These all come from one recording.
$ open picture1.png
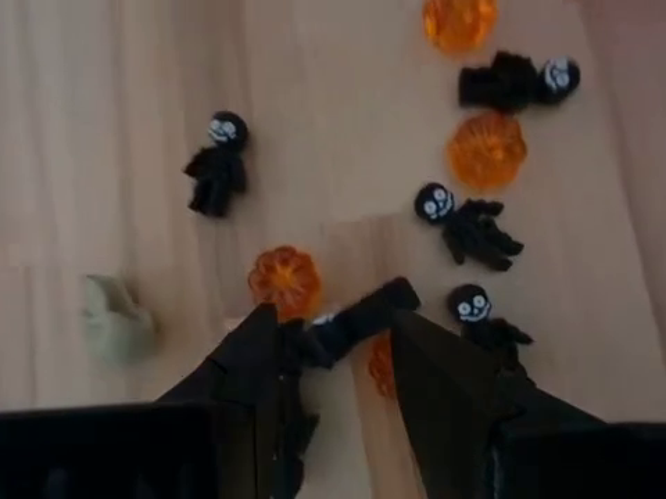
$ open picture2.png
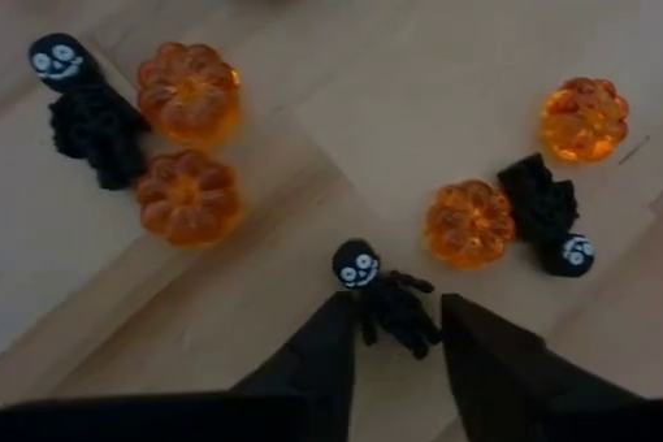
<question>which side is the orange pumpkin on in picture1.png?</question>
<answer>right</answer>
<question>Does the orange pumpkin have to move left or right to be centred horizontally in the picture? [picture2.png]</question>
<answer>right</answer>
